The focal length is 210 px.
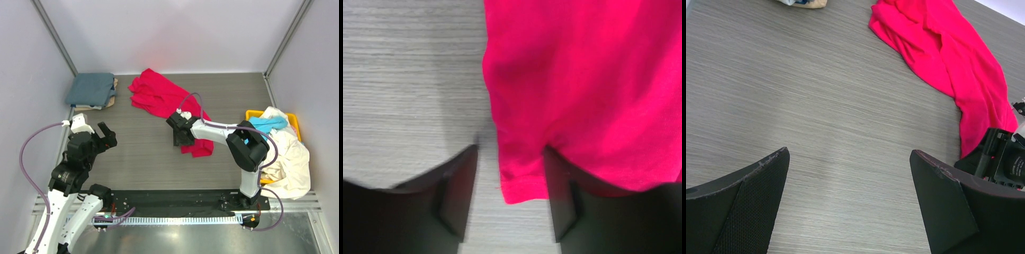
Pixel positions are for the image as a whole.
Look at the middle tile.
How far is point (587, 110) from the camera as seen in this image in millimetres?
132

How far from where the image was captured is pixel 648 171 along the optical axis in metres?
0.145

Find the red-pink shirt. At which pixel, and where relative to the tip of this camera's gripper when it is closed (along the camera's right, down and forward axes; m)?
(581, 79), offset (0.044, -0.046, -0.026)

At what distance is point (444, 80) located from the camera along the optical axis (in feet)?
0.429

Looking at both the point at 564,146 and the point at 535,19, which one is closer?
the point at 535,19

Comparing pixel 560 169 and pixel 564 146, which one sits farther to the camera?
pixel 564 146

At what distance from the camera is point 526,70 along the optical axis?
122 millimetres

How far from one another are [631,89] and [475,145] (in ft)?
0.352

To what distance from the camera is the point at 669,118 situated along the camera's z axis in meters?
0.130

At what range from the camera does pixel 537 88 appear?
12.7cm

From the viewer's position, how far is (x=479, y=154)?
0.156 meters

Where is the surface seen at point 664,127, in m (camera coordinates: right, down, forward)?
(0.098, 0.001, 0.133)

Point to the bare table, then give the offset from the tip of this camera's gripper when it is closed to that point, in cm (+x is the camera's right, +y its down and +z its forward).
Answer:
(406, 79), offset (-6.5, -4.8, -1.8)

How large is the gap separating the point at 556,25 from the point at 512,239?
0.190 metres

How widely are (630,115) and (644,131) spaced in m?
0.018

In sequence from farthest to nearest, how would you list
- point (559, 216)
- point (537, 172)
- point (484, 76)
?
point (537, 172), point (484, 76), point (559, 216)

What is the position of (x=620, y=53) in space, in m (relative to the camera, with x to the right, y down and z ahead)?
(0.061, -0.042, 0.117)

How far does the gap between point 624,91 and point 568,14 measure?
0.185 ft

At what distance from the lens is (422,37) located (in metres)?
0.119
